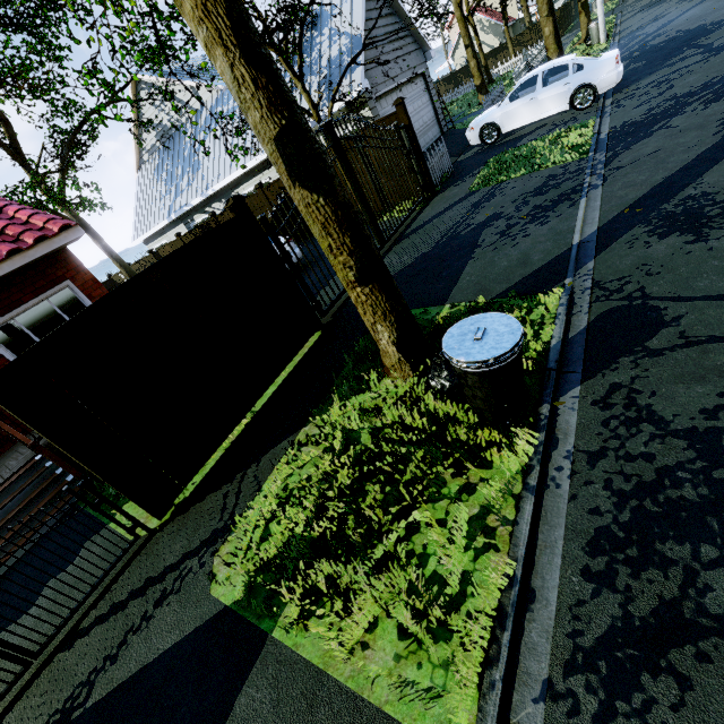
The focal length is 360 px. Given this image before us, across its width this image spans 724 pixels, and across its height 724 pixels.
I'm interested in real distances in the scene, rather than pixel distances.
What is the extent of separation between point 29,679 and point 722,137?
37.7 ft

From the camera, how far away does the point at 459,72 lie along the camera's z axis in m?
42.2

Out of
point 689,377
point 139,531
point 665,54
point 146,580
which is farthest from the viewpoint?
point 665,54

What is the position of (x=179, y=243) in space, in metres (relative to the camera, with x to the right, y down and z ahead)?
(-9.23, -5.98, 18.30)

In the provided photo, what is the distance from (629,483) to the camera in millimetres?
2588

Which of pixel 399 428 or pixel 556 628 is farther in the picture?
pixel 399 428

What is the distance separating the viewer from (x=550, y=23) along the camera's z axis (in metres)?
13.4

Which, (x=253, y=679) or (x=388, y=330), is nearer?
(x=253, y=679)

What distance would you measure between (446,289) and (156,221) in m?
20.6

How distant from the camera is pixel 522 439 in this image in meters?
3.19

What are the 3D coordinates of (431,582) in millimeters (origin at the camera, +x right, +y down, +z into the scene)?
(515, 1628, 2678)

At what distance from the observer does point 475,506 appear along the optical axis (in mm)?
2979

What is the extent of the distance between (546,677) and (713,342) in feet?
9.78

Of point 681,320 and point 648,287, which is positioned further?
point 648,287

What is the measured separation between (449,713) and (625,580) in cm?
130

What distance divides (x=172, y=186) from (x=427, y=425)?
2158 centimetres

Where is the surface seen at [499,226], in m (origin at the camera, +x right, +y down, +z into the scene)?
(2.64, -2.60, 6.96)

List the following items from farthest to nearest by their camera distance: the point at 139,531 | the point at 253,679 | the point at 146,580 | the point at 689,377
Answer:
the point at 139,531 → the point at 146,580 → the point at 689,377 → the point at 253,679

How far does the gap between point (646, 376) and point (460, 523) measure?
2.09 m

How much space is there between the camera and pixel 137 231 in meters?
22.1

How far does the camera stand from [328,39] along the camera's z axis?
12.2m

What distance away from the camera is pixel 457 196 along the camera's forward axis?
31.8ft

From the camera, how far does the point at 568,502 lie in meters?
2.70
